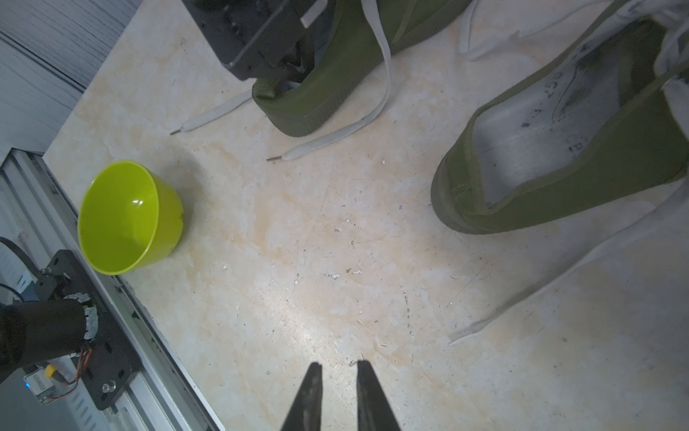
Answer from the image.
[request] In the eye-in-hand camera, how far vertically is the shoe at pixel (580, 138) from the gripper's approach line? Round it. Say it as you would aloud.
[reply] Up six centimetres
[request] Hey, is the lime bowl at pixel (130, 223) within 16 centimetres of your fingertips right now? Yes or no?
[reply] No
[request] How far does the shoe at pixel (580, 138) sit to either side of the jaws? Round it. Say it as you would aloud.
[reply] Right eighteen centimetres
[request] How far must I push the gripper forward so the fingertips line up with the shoe at pixel (580, 138)? Round it. Say it as you would aloud.
[reply] Thirteen centimetres
